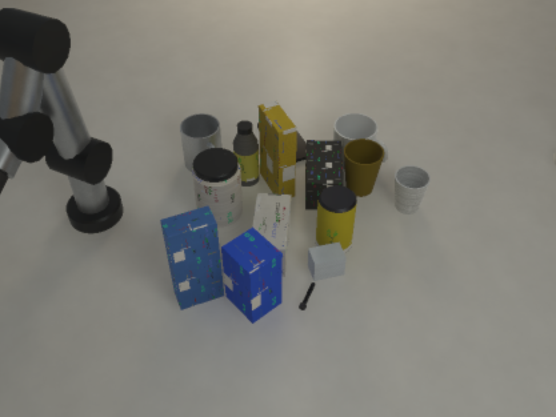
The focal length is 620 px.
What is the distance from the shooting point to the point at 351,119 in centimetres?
131.3

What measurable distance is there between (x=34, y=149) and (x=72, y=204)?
0.253 m

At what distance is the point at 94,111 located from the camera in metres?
1.449

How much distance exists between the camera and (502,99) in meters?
1.470

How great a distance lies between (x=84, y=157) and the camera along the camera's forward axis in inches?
41.51

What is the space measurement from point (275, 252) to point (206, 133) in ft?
1.431

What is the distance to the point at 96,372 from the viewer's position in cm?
98.1

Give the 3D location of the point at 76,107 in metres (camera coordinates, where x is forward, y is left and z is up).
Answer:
(1.011, 0.334, 0.168)

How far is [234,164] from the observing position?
111.9cm

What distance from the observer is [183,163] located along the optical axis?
132.1 cm

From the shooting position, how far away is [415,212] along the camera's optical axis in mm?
1220

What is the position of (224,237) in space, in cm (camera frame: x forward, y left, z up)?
(117.6, 10.1, -5.5)

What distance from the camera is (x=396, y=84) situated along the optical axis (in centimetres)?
151.4

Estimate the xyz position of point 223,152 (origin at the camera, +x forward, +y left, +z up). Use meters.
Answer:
(1.142, 0.101, 0.103)

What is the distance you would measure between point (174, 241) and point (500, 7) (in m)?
1.287
